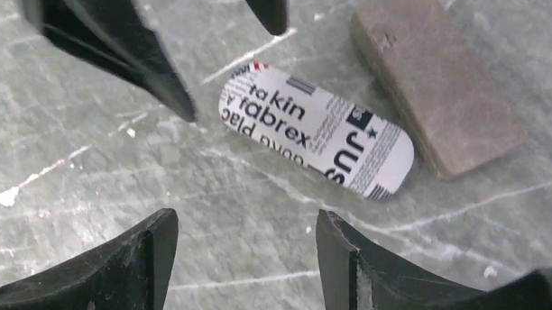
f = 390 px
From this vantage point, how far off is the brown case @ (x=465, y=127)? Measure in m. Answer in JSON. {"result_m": 0.291}
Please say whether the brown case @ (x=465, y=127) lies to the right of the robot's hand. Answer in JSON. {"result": true}
